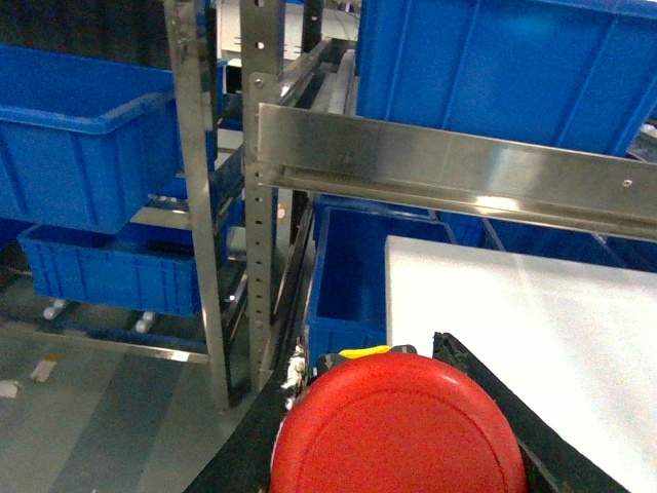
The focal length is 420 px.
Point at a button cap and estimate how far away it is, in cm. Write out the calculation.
Pixel: (398, 426)
Opposite edges: (282, 421), (507, 421)
Apparent size = 507 − 282 = 225 px
True size ≈ 3.5 cm
Distance = focal length × true size / apparent size = 420 × 3.5 / 225 = 6.5 cm
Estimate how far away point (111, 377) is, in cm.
112.8
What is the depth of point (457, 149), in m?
0.470
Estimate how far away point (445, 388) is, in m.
0.074
